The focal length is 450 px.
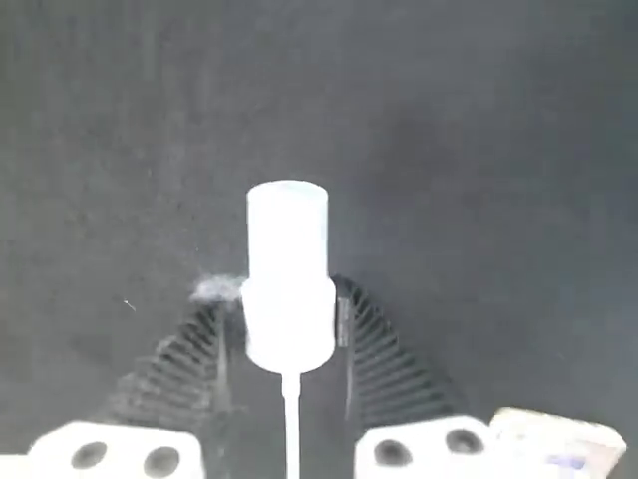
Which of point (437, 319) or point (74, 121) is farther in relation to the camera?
point (437, 319)

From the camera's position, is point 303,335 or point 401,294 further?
point 401,294

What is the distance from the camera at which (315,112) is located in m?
0.166

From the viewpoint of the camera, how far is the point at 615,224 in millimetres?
194

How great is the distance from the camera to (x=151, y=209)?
0.172 m

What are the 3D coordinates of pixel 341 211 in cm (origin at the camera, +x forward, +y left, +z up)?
(18.0, -1.1, 0.9)

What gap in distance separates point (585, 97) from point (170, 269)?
17.5 cm

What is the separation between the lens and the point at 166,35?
0.502 feet

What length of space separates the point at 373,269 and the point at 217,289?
0.214ft

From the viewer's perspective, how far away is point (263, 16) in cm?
15.3

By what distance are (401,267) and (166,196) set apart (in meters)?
0.099

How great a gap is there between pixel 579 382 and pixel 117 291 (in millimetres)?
217

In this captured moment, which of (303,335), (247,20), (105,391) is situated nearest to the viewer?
(303,335)

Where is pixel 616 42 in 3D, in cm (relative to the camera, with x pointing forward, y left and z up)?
(16.8, -11.3, 7.2)

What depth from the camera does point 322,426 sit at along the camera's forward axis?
0.213m

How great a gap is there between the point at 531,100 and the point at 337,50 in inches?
3.03

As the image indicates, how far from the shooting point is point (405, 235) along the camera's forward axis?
0.611 ft

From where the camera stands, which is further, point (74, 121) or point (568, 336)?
point (568, 336)

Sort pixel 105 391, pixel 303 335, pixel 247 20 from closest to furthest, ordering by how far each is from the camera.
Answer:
pixel 303 335 < pixel 247 20 < pixel 105 391

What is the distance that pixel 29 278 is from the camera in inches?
6.93

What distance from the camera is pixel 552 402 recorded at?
0.731 feet

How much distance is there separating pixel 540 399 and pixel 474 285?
0.075 m

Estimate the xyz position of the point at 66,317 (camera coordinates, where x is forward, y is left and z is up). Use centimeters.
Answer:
(18.3, 9.9, -3.3)
